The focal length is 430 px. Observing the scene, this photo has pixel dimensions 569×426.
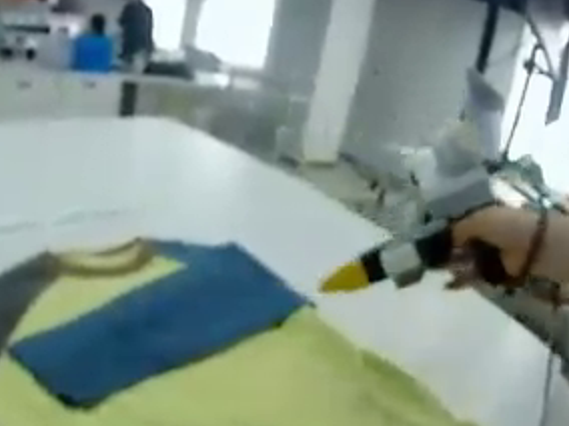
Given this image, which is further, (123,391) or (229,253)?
(229,253)

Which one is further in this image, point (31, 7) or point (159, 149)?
point (31, 7)

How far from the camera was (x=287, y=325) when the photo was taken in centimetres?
41.9

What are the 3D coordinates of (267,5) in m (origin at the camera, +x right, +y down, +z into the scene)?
(-0.044, -2.871, 5.405)

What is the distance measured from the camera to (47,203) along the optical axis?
0.527m

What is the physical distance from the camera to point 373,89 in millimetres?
5248

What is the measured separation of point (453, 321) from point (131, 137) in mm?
792

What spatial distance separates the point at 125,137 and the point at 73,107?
1513mm

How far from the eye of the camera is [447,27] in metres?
4.560

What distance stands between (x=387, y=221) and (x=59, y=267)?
3054 mm

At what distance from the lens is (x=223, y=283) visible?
1.463 ft

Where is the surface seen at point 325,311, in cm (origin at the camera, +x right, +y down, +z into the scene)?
(4.9, 10.8, 47.5)

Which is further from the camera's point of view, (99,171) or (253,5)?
(253,5)

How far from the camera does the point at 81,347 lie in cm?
29.2

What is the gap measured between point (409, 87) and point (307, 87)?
4.457ft

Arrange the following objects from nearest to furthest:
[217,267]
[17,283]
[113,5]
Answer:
[17,283], [217,267], [113,5]

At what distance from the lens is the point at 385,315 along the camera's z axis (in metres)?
0.510

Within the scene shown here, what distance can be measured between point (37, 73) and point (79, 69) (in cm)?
35.5

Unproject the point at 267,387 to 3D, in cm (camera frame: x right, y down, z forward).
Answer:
(-1.0, 14.0, 32.7)

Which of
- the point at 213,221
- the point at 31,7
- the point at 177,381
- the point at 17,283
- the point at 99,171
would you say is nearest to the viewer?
the point at 177,381

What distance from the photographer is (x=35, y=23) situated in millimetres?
5219

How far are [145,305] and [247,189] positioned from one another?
1.494ft

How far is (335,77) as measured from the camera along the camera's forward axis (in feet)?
15.066
